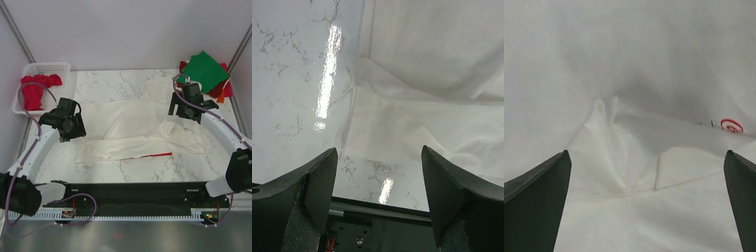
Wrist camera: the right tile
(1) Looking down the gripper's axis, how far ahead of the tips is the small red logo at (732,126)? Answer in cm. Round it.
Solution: 9
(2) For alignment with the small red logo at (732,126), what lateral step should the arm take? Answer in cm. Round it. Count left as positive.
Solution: -8
